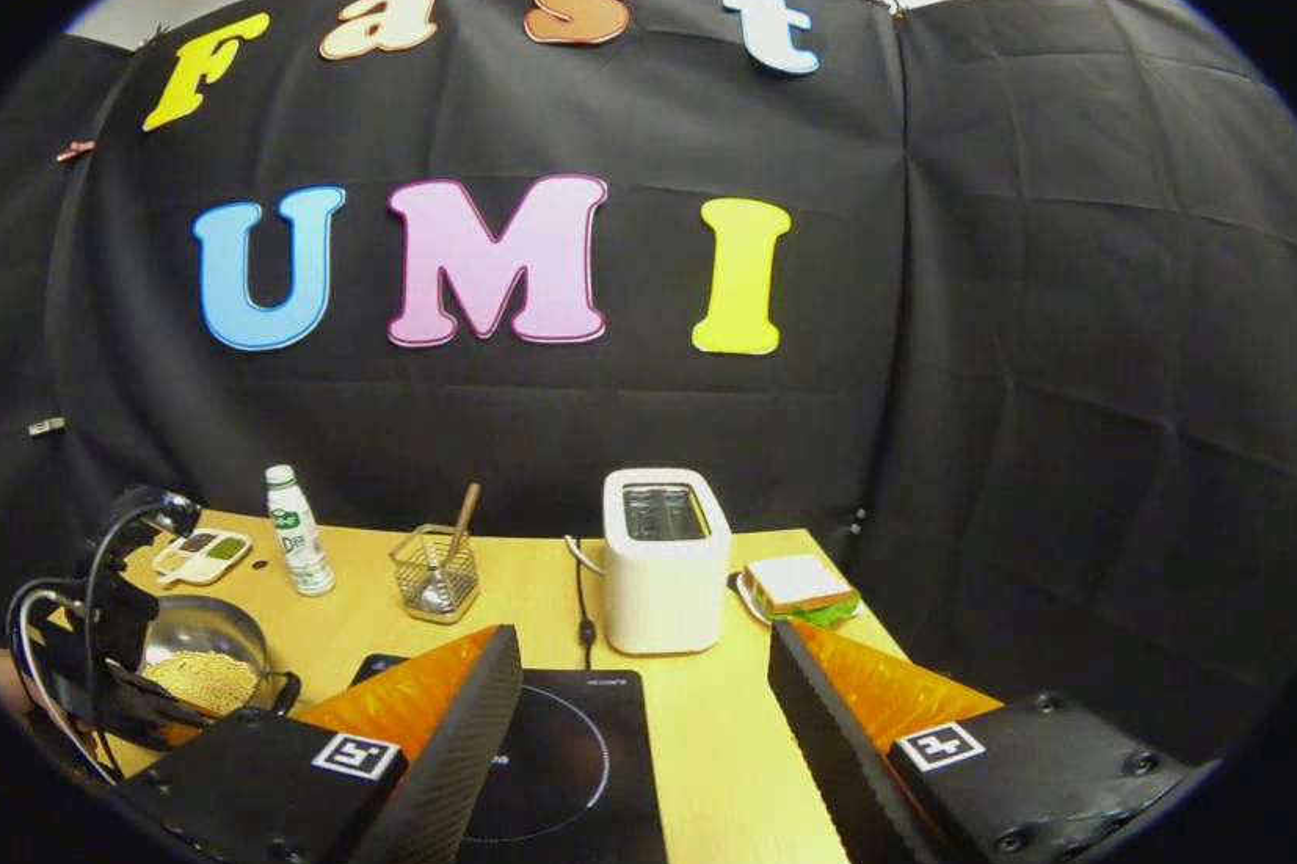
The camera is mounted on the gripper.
How far from the toaster at 668,535 is the sandwich at 794,587 (centimetres)? Return JSON. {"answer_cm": 19.1}
Not the length, the width: how wide is the toaster (centimetres)? Return JSON. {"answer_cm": 12.5}
